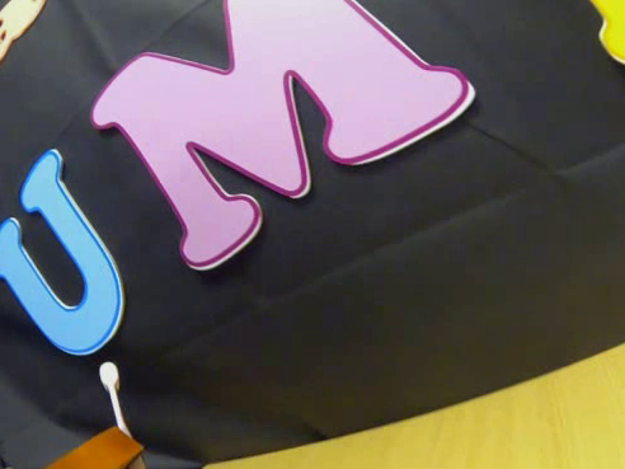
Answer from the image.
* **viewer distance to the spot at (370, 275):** 415 mm
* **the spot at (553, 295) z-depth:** 354 mm
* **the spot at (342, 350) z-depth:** 452 mm
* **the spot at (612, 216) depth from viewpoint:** 316 mm
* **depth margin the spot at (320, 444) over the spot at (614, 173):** 195 mm
